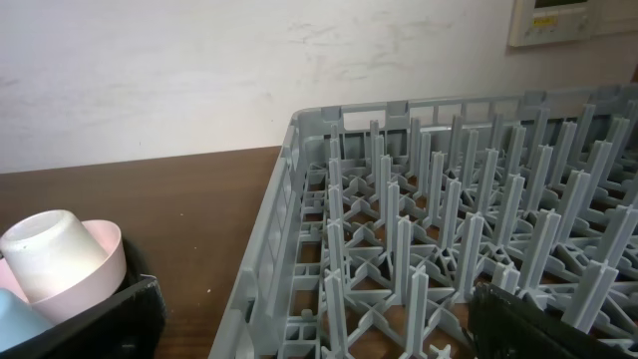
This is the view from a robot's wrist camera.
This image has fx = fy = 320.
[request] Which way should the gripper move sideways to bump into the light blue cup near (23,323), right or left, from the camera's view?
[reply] left
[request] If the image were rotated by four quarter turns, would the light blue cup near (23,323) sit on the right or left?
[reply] left
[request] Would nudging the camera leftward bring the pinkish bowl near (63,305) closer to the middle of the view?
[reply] yes
